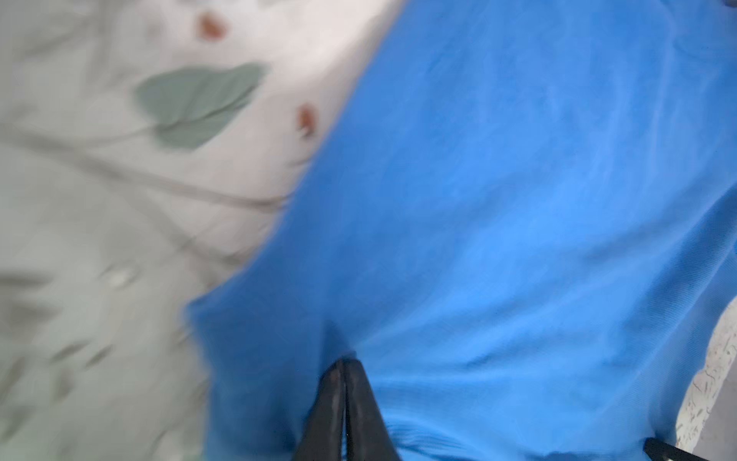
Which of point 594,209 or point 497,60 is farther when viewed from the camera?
point 594,209

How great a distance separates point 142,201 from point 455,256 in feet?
0.318

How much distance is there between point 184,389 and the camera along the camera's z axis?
0.077 metres

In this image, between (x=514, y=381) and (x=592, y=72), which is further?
(x=514, y=381)

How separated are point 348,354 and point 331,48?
0.307 ft

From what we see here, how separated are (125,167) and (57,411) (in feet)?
0.200

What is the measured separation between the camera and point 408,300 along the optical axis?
0.095 meters

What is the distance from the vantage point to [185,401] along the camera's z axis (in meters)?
0.077

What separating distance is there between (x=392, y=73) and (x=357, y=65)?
0.011 metres

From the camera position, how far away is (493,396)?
0.119 metres

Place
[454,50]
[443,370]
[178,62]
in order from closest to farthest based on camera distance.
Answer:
[178,62] → [454,50] → [443,370]

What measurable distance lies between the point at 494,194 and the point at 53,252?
127 millimetres

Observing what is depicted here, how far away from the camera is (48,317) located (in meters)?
0.061

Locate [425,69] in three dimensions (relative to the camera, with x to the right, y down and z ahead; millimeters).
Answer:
(24, -47, 82)

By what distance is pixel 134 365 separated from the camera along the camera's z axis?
7.0cm

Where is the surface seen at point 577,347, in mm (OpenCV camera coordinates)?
(117, 57, 132)

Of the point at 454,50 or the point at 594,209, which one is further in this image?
the point at 594,209

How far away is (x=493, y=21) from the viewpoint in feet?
0.278

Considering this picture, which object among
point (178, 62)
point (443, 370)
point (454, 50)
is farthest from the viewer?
point (443, 370)

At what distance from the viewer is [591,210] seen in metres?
0.113

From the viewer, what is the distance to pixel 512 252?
0.103 metres

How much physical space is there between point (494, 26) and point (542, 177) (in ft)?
0.174

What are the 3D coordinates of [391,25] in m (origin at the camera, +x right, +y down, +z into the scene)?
(0.013, -0.058, 0.079)
